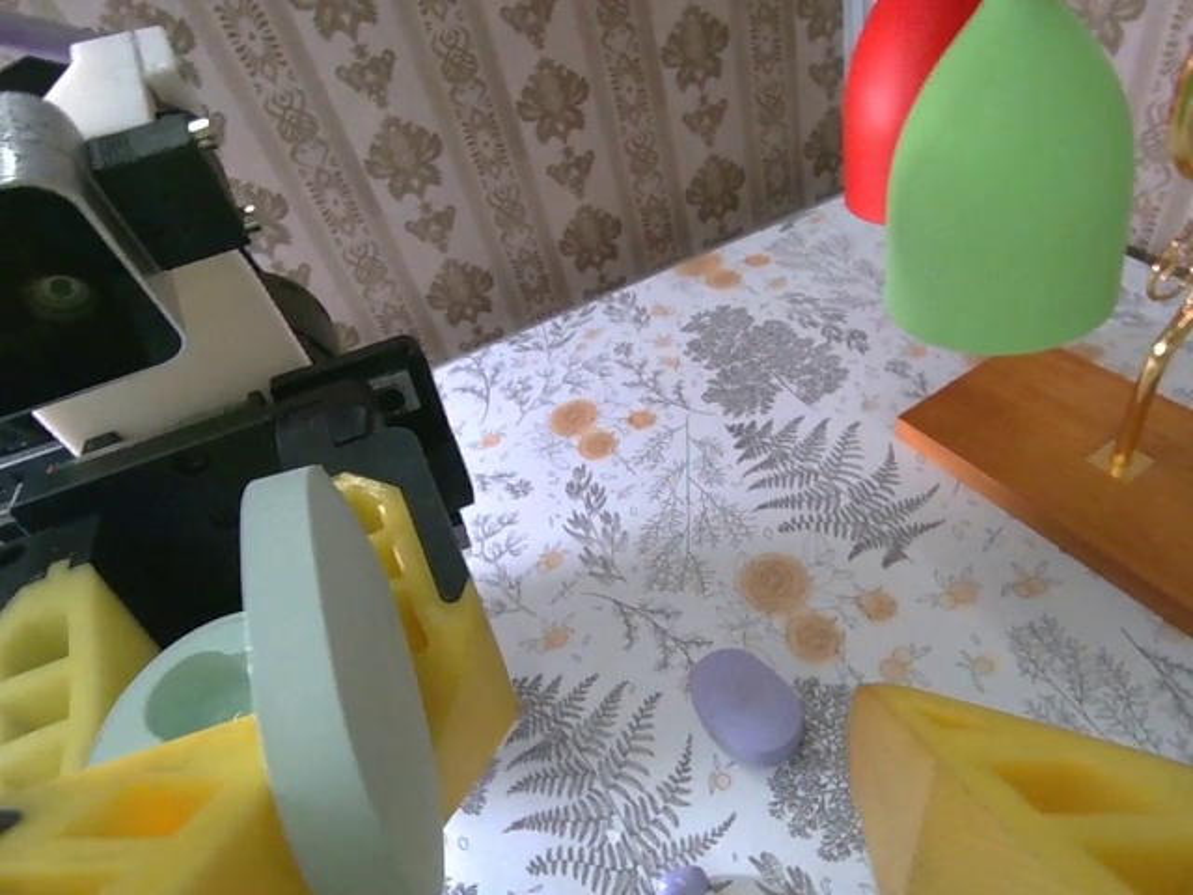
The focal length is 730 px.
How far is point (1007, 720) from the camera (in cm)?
7.8
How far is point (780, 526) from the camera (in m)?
0.45
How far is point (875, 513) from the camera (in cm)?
43.8
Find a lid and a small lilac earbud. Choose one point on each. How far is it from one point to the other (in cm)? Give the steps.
Lid: at (336, 690), depth ≈ 7.1 cm
Small lilac earbud: at (746, 703), depth ≈ 34.6 cm
Offset in the image plane ≈ 13.7 cm
Depth offset = 34.6 - 7.1 = 27.5 cm
Straight-line distance = sqrt(offset in the image plane^2 + depth offset^2) = sqrt(13.7^2 + 27.5^2) = 30.7 cm
